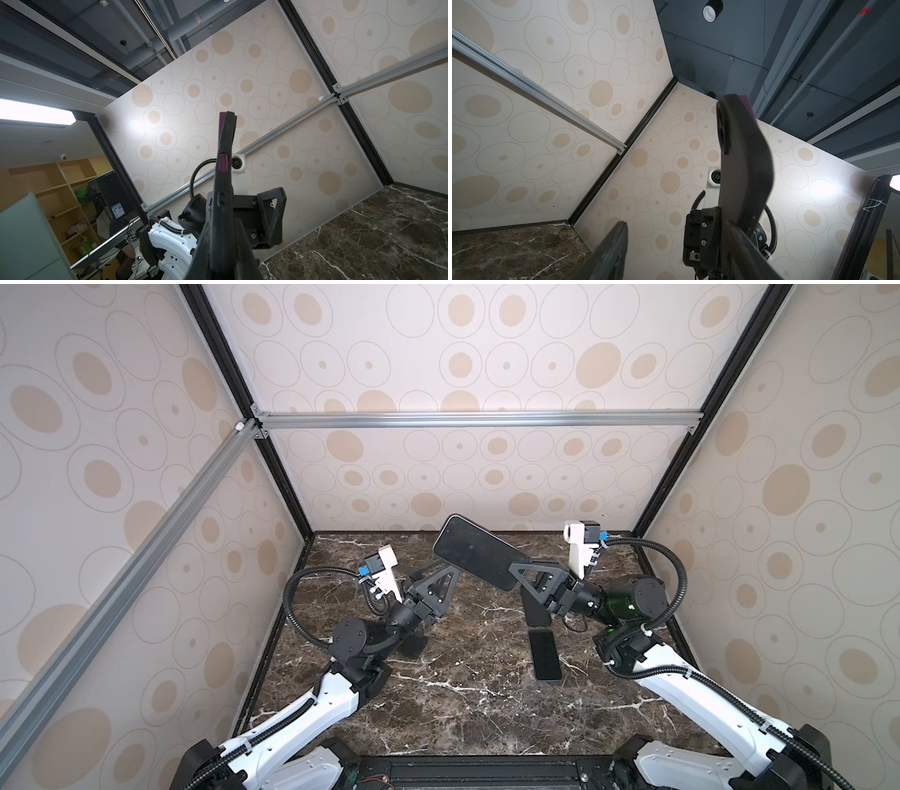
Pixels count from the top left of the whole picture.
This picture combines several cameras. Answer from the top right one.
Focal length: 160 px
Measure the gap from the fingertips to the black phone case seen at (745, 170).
5.4 cm

